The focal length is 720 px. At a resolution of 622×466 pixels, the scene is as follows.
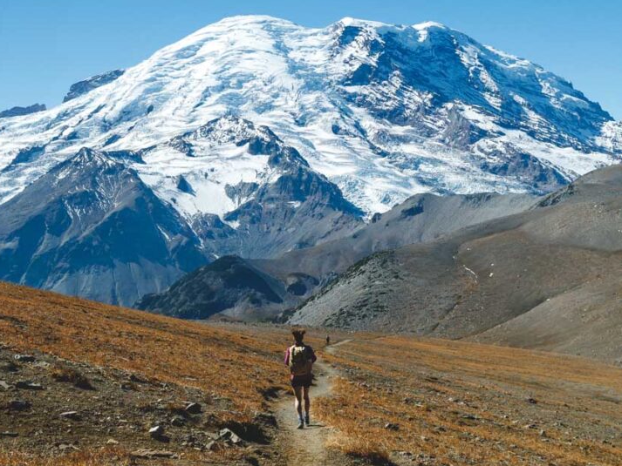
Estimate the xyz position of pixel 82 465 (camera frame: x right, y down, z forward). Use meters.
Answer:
(-5.51, 5.61, 17.54)

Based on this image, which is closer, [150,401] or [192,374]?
[150,401]

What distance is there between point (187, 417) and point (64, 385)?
4.38m

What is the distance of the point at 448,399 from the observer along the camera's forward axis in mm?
44850

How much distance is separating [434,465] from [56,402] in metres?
11.8

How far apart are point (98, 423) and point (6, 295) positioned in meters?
35.6

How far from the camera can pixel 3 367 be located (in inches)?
982

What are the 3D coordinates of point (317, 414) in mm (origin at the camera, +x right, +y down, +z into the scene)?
(251, 7428, 29737)

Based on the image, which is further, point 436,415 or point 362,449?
point 436,415

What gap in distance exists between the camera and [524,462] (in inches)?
1031

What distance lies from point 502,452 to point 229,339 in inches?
1596

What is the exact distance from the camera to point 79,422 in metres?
21.3

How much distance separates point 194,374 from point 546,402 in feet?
98.3

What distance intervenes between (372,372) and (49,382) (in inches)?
1281

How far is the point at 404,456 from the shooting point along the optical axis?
74.6ft

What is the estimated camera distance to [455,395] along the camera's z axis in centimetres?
4714

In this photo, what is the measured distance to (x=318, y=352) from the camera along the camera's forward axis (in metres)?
72.1

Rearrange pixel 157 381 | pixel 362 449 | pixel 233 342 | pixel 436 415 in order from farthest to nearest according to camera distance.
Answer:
pixel 233 342 → pixel 436 415 → pixel 157 381 → pixel 362 449

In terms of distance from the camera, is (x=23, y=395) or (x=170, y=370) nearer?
(x=23, y=395)

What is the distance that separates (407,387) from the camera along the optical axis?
48010 mm

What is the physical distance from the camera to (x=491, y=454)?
27.1 meters

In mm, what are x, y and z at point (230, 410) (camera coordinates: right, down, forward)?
(-2952, 6551, 26744)

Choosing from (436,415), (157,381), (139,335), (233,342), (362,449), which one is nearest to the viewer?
(362,449)
